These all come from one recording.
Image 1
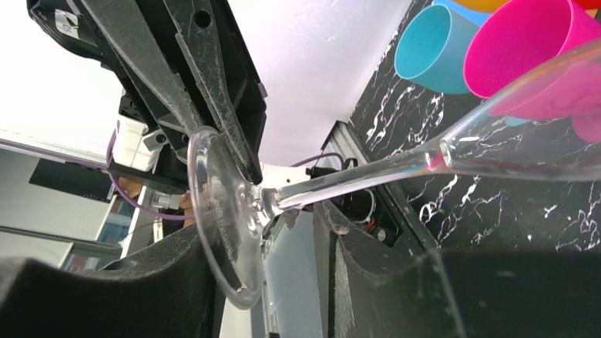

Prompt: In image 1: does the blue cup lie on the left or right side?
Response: right

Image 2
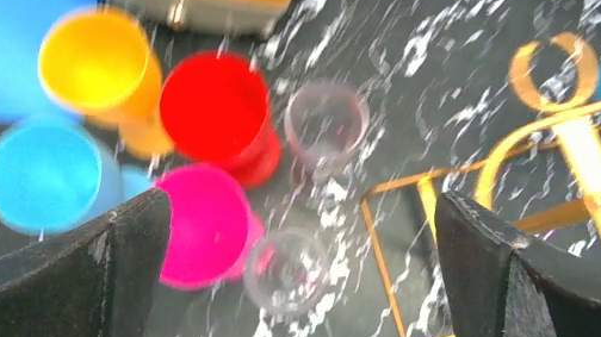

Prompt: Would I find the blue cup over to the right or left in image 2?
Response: left

